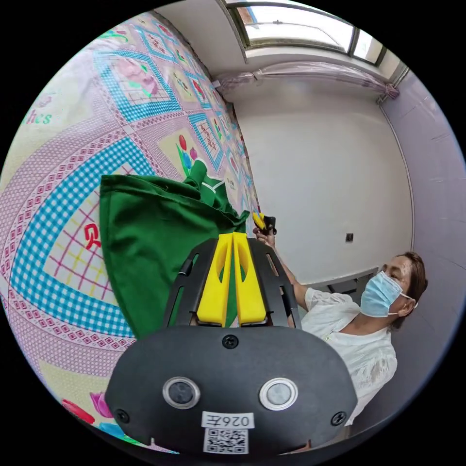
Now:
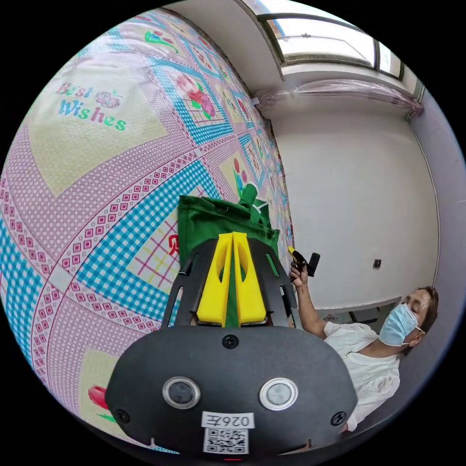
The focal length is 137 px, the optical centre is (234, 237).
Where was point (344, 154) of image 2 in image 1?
[310, 133]
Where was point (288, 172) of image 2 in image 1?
[252, 153]
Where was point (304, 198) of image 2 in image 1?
[270, 178]
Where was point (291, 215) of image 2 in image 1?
[258, 197]
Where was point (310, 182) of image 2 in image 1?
[275, 162]
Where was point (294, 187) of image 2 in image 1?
[259, 168]
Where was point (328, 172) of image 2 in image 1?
[293, 151]
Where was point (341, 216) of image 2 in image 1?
[309, 194]
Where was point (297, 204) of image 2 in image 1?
[263, 185]
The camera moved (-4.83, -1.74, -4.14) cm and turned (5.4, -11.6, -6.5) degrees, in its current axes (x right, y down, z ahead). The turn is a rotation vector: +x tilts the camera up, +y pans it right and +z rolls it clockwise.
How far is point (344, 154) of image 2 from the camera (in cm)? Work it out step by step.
In image 1: (310, 133)
Lens distortion: too large to triangulate
Estimated depth ~ 105.7 cm
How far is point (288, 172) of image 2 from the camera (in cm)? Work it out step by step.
In image 1: (252, 153)
Lens distortion: too large to triangulate
Estimated depth ~ 142.5 cm
